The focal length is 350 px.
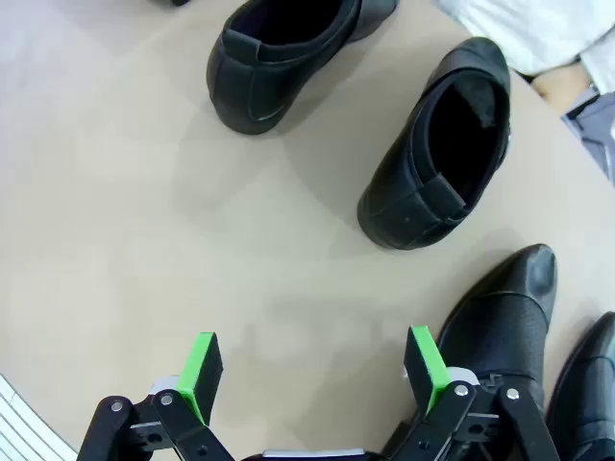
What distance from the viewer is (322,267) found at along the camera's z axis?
0.266 m

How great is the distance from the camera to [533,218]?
0.307 metres

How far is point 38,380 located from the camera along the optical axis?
0.214m

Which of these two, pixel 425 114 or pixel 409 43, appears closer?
pixel 425 114

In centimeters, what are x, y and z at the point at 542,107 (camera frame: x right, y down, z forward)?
(28.9, -16.0, 34.0)

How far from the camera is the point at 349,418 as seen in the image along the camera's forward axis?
0.250 m

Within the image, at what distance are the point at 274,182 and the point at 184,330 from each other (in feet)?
0.437

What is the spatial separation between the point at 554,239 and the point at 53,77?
0.545m

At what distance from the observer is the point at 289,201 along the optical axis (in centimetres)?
27.0

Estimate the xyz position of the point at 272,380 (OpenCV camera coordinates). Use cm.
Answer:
(-2.6, 10.8, 24.6)

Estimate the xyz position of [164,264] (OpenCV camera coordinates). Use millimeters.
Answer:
(-108, 21, 248)

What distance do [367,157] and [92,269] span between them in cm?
24.3

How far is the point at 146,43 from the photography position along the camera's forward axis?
274 millimetres

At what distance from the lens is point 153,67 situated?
10.67 inches

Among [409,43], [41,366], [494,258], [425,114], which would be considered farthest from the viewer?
[409,43]

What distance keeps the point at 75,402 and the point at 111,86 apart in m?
0.276

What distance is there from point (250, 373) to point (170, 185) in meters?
0.156

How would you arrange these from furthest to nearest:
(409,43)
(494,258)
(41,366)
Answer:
1. (409,43)
2. (494,258)
3. (41,366)

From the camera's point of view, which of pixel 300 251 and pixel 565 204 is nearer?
pixel 300 251

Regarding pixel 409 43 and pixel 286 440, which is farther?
pixel 409 43

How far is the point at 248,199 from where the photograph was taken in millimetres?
265

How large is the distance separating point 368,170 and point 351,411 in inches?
7.75

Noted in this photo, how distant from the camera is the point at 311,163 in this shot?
0.278 m
